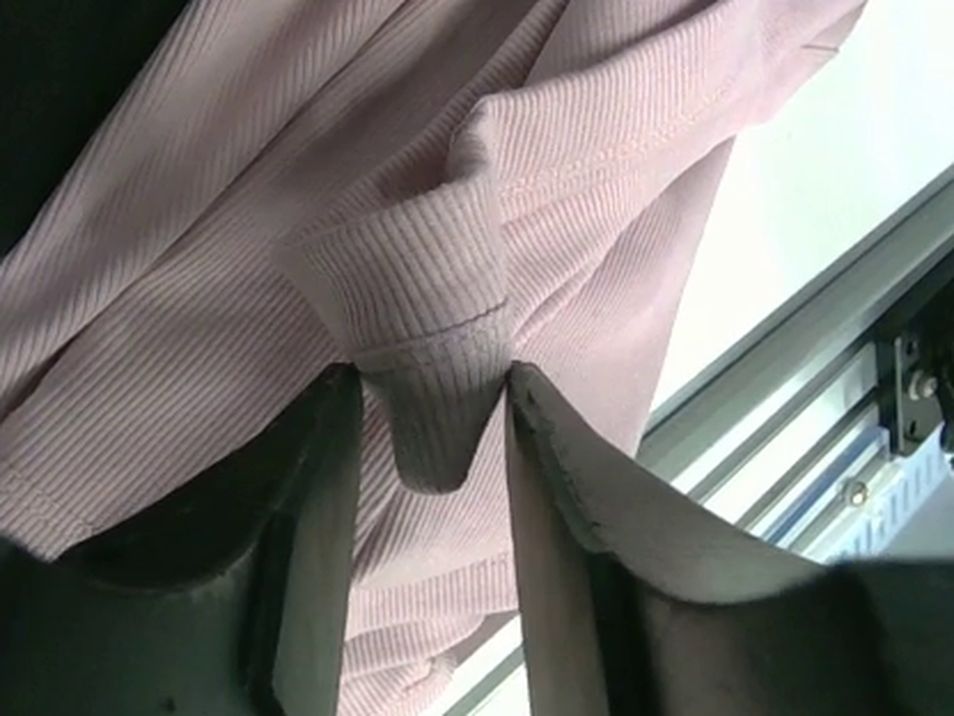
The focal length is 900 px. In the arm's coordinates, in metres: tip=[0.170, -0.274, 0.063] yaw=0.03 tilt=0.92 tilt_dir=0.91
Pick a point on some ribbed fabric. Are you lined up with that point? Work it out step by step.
Ribbed fabric: at (420, 150)
Spot straight below the gripper: (430, 387)
Gap right in the image ≈ 0.015 m
Gap up in the image ≈ 0.038 m
Image right, in the arm's axes = (cos(yaw), sin(yaw)) = (cos(0.03), sin(0.03)) = (1.000, 0.030)
Image up, in the arm's axes = (-sin(yaw), cos(yaw)) = (-0.030, 1.000)
Move = gap right × image right + gap up × image up = 0.015 × (1.000, 0.030) + 0.038 × (-0.030, 1.000) = (0.014, 0.038) m
Target = tip + move = (0.170, -0.274) + (0.014, 0.038) = (0.184, -0.236) m
Length of the move = √(0.014² + 0.038²) = 0.040 m
Lined up (within 0.02 m)? 0.040 ≥ 0.02, so no
